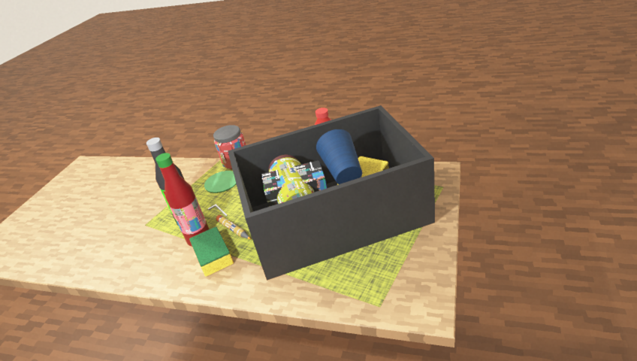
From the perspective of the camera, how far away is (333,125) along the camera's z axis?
3.442ft

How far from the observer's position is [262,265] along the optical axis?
88.4 centimetres

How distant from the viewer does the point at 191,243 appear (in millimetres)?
985

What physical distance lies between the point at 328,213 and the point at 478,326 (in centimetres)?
84.1

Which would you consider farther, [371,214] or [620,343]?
[620,343]

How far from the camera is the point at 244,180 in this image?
41.75 inches

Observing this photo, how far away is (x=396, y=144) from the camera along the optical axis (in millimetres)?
1016

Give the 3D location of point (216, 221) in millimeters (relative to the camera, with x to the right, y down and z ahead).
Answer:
(-250, 101, 1092)

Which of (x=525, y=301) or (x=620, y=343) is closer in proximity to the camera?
(x=620, y=343)

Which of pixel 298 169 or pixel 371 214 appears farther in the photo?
pixel 298 169

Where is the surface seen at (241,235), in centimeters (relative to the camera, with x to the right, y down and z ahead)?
(-17.6, 12.6, 101.8)

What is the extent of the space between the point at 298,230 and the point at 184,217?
281mm

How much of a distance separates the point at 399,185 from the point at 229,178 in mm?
537

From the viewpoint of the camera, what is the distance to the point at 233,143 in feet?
4.002

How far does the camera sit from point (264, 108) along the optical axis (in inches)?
115.65

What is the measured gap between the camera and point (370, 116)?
1066 mm

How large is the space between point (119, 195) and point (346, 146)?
0.714m

